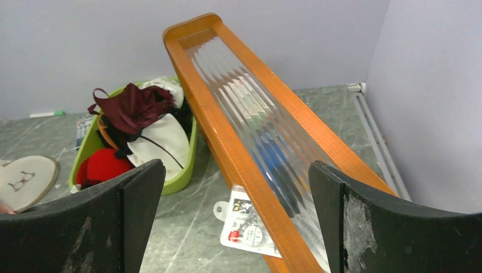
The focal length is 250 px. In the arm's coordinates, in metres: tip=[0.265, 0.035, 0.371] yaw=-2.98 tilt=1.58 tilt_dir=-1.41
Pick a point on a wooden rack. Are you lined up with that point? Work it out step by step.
Wooden rack: at (237, 170)
Going straight down, the gripper lands: below the picture
Error right in the picture ~ -0.011 m
Error up in the picture ~ 0.044 m
Picture right, in the arm's axes = (cos(yaw), sin(yaw)) = (cos(-2.98), sin(-2.98)) = (-0.987, -0.161)
Picture up, in the arm's axes = (-sin(yaw), cos(yaw)) = (0.161, -0.987)
Move = error right * picture right + error up * picture up = -0.011 * (-0.987, -0.161) + 0.044 * (0.161, -0.987) = (0.018, -0.042) m
Target = tip + move = (0.265, 0.035) + (0.018, -0.042) = (0.283, -0.007) m
Length of the move = sqrt(0.018**2 + (-0.042)**2) = 0.046 m
Lined up (within 0.02 m)? 0.046 >= 0.02, so no
